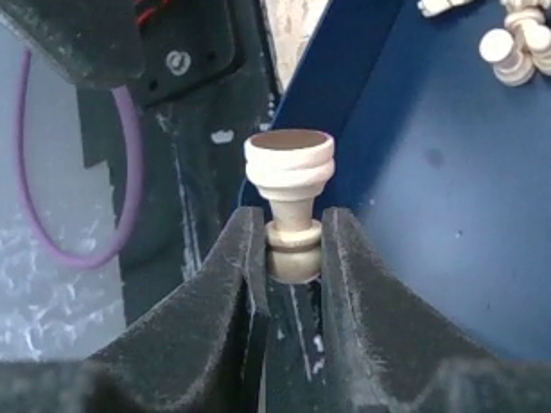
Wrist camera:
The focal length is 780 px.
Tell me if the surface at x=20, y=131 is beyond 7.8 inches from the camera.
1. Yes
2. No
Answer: 1
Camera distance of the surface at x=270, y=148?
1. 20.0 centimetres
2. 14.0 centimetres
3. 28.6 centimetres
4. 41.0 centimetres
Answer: 2
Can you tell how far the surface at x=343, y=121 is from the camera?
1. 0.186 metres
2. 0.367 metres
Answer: 2
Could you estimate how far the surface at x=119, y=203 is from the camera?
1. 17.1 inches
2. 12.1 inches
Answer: 1
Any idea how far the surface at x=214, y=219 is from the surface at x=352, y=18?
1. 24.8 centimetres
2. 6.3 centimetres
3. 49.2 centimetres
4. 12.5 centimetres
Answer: 4
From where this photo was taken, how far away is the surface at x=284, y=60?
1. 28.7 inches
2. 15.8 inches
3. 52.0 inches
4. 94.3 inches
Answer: 2
